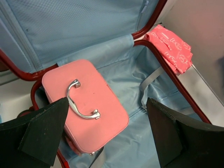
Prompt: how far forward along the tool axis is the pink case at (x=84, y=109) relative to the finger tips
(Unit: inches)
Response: It's 2.3 inches.

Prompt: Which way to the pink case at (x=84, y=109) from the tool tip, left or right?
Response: Left, no doubt.

